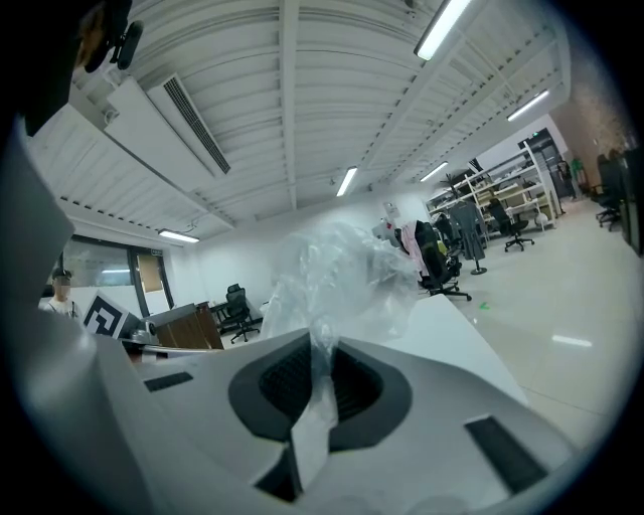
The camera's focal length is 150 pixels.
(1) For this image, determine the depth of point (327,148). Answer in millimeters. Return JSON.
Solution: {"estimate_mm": 2281}
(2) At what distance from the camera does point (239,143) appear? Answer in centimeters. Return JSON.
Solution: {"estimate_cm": 156.3}
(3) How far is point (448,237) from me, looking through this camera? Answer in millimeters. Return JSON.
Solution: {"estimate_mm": 3031}
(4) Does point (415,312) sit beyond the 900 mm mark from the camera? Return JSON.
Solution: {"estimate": false}
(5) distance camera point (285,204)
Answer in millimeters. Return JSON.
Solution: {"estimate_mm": 3953}
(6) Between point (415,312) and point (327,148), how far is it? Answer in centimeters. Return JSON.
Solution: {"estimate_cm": 272.2}
